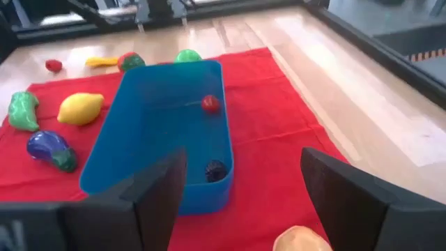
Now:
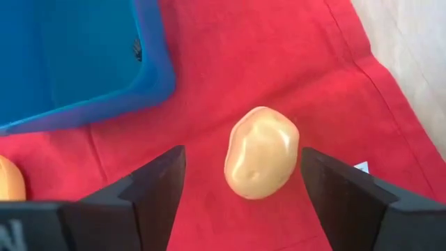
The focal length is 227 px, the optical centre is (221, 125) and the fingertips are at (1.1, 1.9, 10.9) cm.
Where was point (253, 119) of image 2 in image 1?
[293, 235]
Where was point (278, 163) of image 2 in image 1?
out of view
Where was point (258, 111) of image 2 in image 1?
[296, 229]
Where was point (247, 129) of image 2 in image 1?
[289, 241]
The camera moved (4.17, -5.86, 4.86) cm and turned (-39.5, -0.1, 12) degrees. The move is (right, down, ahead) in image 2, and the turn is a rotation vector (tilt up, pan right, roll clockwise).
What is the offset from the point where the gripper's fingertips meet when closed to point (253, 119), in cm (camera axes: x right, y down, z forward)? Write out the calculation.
In image 1: (293, 235)
Lens distortion: small
Without the rotation = (293, 235) rotated by (39.5, 0.1, -12) degrees = (293, 54)
Shift in y = 54 - 119 = -65 px
Pixels from centre = 54 - 125 = -71 px
Depth = (focal length × move down - pixels from centre × move ahead) / shift = (227 × (-5.86) - (-71) × 4.86) / (-65) = (-1330.22 - (-345.06)) / (-65) = -985.16 / (-65) = 15.2 cm
Right of the camera = (x - centre x) × depth / focal length = (253 - 221) × 15.2 / 227 = 2.1 cm
Down from the camera = (y - centre y) × depth / focal length = (119 - 125) × 15.2 / 227 = -0.4 cm
From the fingertips = (right, down, depth) - fingertips = (2.1, -0.4, 15.2) - (1.1, 1.9, 10.9) = (1.0, -2.3, 4.3) cm
Would closing now pinch that exact spot? no
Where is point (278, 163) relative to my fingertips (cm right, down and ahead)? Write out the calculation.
In image 1: out of view, so can't triangulate
Depth ≈ 13.2 cm
Right of the camera = (x - centre x) × depth / focal length = (278 - 221) × 13.2 / 227 = 3.3 cm
Down from the camera = (y - centre y) × depth / focal length = (163 - 125) × 13.2 / 227 = 2.2 cm
From the fingertips = (right, down, depth) - fingertips = (3.3, 2.2, 13.2) - (1.1, 1.9, 10.9) = (2.2, 0.3, 2.3) cm
Would closing now pinch that exact spot? no
